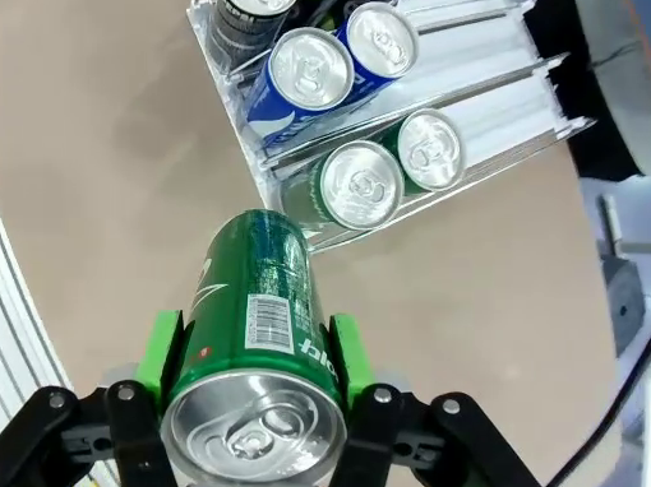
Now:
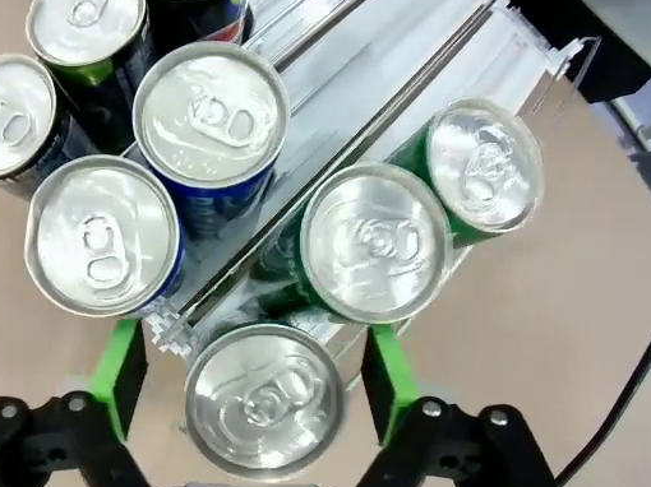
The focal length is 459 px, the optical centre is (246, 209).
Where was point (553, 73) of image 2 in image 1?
[556, 131]
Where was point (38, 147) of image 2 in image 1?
[281, 11]
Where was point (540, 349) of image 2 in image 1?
[475, 303]
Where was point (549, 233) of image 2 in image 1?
[509, 230]
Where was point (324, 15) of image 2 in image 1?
[426, 24]
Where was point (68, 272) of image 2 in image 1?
[288, 76]
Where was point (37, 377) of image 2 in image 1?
[143, 163]
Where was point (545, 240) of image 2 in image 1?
[505, 233]
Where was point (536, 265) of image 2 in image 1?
[493, 245]
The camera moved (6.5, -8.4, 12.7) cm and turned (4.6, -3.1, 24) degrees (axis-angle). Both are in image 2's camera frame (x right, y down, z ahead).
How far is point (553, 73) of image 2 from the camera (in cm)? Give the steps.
Match in image 1: (556, 131)
Lens distortion: too large to triangulate
Estimated depth: about 31.8 cm
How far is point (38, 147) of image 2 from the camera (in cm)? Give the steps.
Match in image 1: (281, 11)
Lens distortion: too large to triangulate
Estimated depth: about 15.9 cm
